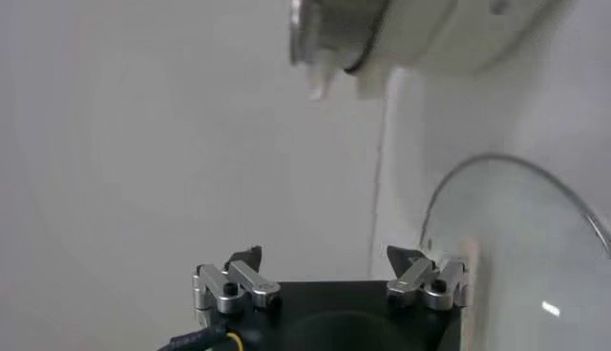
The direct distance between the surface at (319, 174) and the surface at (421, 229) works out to 25.1 centimeters.
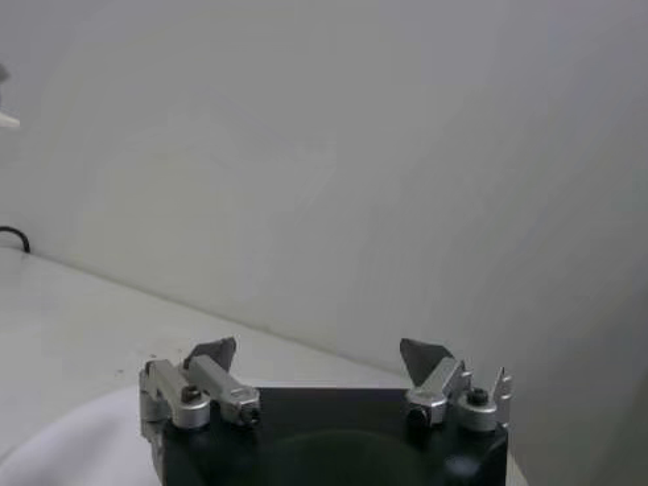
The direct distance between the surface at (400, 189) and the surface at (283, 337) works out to 23.5 centimeters.
